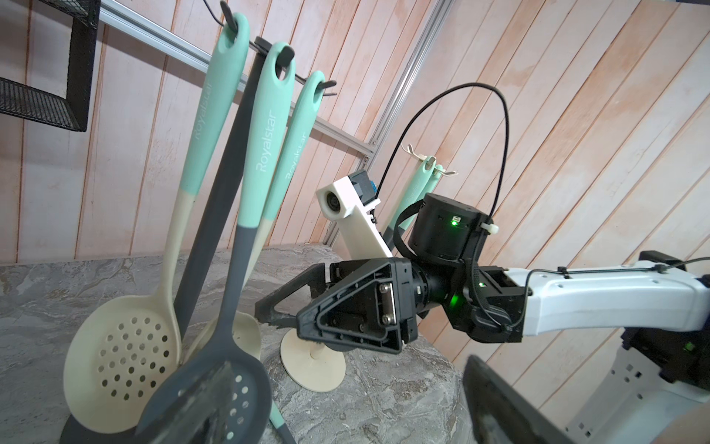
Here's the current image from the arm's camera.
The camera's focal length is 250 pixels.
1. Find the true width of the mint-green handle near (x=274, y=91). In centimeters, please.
About 2.0cm
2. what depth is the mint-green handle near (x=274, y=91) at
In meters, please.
About 0.148m
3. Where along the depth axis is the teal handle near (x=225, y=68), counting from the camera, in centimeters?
About 14.7cm
